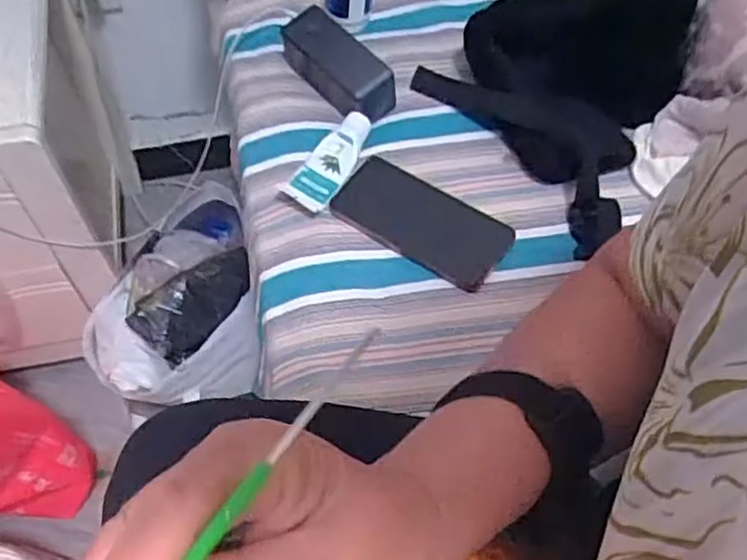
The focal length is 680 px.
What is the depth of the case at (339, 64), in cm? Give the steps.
Opposite edges: (289, 21), (389, 113)
Physical size ≈ 14.3 cm
Apparent size = √((389 − 289)² + (113 − 21)²) = 136 px
Distance from the camera = focal length × physical size ÷ apparent size = 680 × 14.3 ÷ 136 = 71.5 cm
